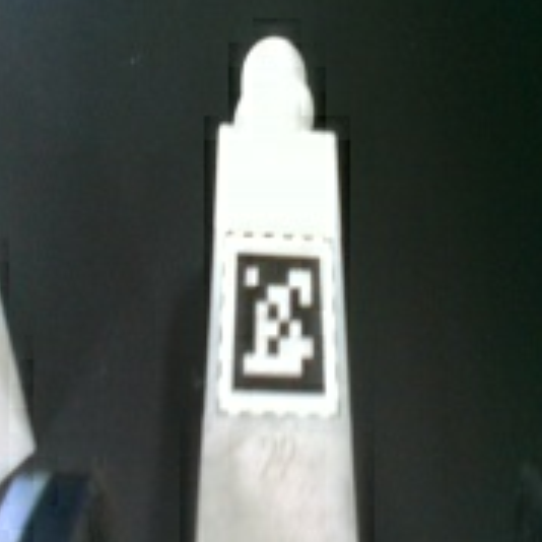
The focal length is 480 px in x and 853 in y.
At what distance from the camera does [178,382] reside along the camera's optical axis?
13.4cm

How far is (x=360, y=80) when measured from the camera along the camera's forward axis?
176 millimetres

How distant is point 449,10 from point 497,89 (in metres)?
0.028

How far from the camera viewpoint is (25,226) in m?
0.147

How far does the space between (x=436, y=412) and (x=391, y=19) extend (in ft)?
0.311

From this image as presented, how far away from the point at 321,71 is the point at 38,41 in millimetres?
101

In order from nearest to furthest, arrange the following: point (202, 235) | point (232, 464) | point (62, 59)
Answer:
point (232, 464), point (202, 235), point (62, 59)

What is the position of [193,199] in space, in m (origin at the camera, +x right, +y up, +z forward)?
(-0.025, 0.013, 0.154)

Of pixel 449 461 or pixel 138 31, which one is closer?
pixel 449 461

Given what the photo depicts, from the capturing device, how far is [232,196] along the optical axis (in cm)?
11.8

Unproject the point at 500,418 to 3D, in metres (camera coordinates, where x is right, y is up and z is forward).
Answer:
(0.065, -0.024, 0.136)

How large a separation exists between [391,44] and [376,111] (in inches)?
0.88

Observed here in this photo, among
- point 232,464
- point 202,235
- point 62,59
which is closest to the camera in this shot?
point 232,464

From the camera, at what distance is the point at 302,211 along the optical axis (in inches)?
4.60

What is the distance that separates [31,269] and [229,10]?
8.8 cm

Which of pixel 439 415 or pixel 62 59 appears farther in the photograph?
pixel 62 59

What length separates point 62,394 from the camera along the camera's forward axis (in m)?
0.131

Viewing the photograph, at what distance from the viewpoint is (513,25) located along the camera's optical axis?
19.2cm

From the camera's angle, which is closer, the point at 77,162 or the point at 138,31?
the point at 77,162

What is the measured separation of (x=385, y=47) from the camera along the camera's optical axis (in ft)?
0.600

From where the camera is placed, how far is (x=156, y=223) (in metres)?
0.150

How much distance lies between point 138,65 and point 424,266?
0.347 feet

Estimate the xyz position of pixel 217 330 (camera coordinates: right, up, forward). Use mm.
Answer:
(-12, -7, 104)
